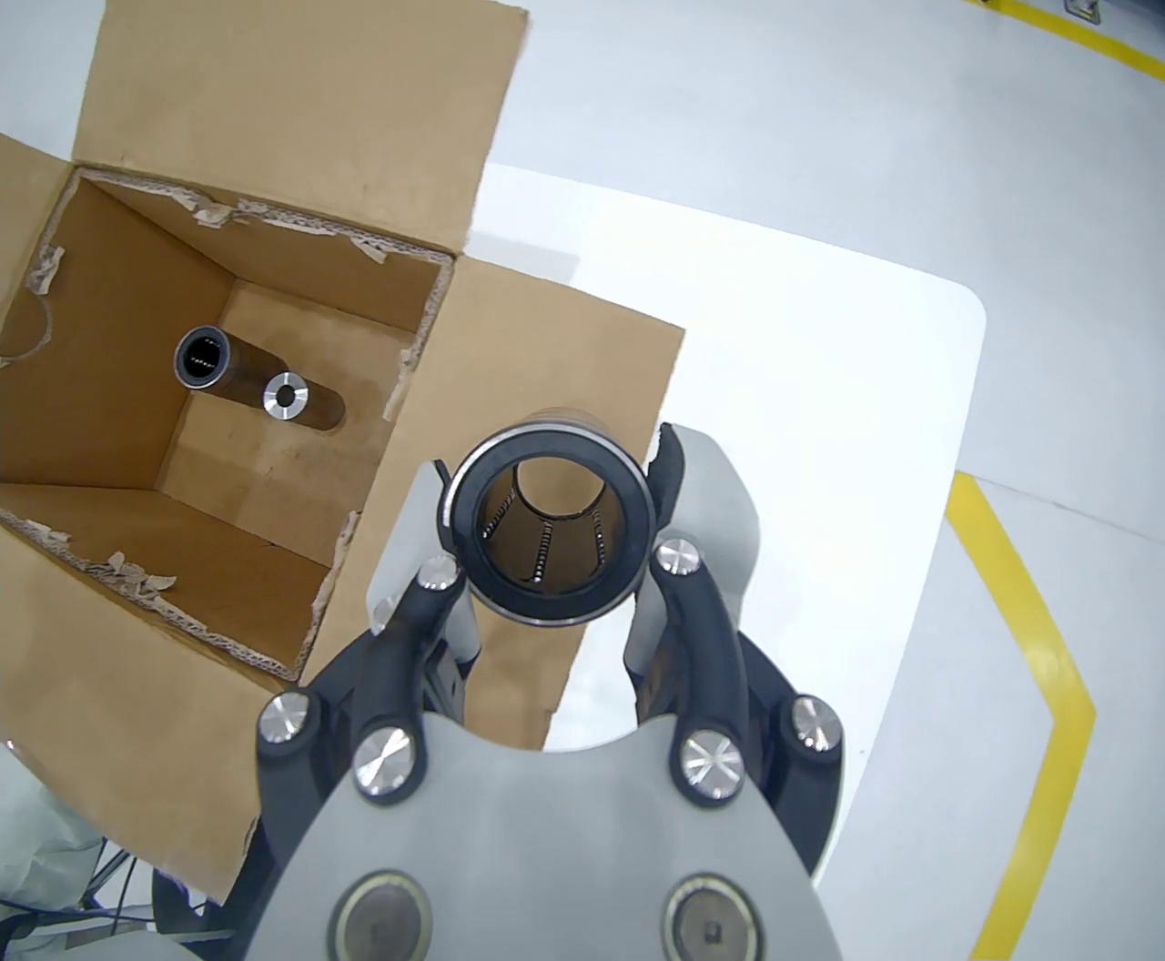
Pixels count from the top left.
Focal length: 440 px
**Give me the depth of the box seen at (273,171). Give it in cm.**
22.8 centimeters

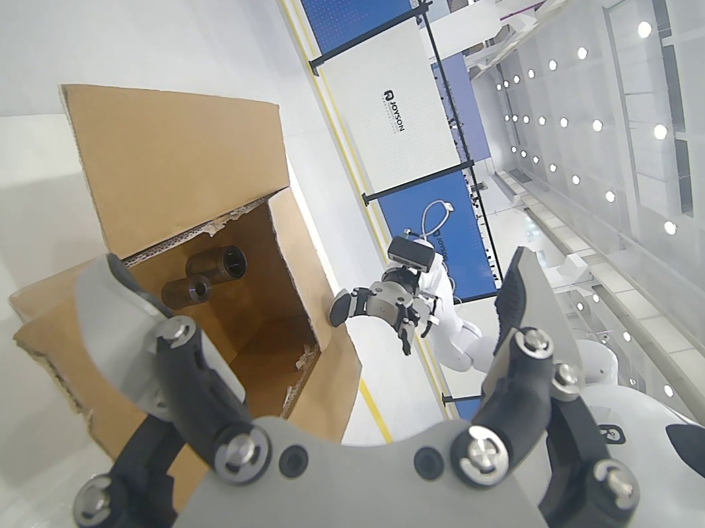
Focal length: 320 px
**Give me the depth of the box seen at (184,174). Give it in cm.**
27.7 centimeters

